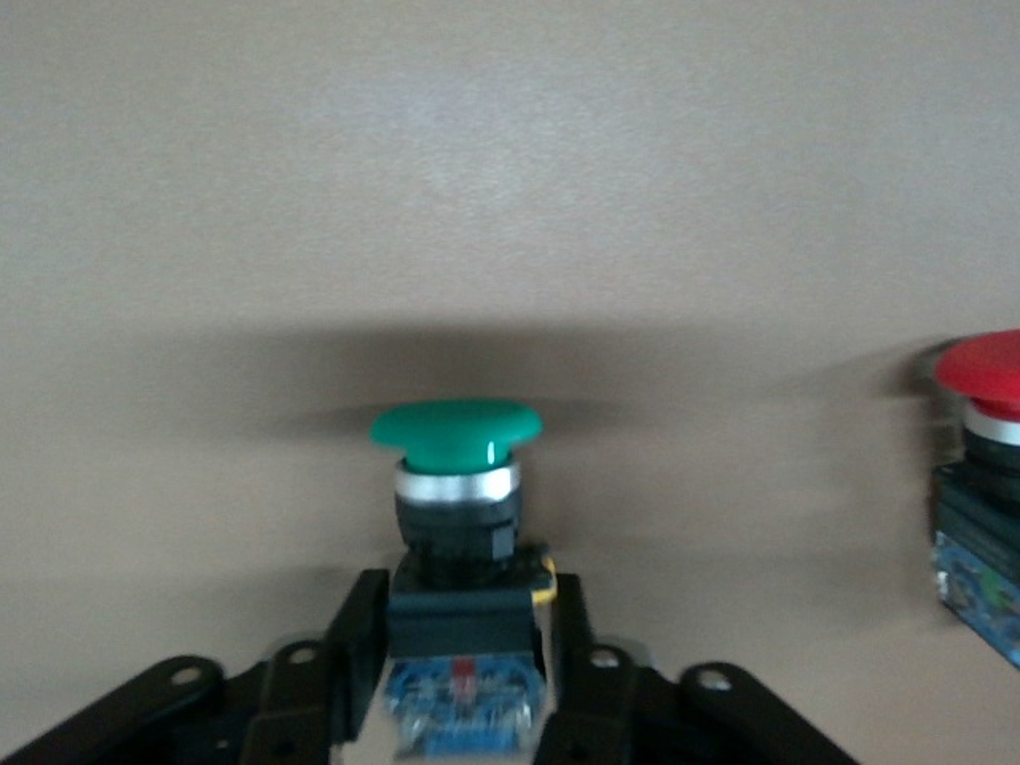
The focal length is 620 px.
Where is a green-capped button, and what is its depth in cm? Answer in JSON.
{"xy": [456, 434], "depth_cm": 14.0}
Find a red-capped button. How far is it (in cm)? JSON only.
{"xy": [980, 478], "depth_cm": 14.5}
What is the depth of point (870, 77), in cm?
14.7
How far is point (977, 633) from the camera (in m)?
0.16
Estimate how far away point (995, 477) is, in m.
0.14
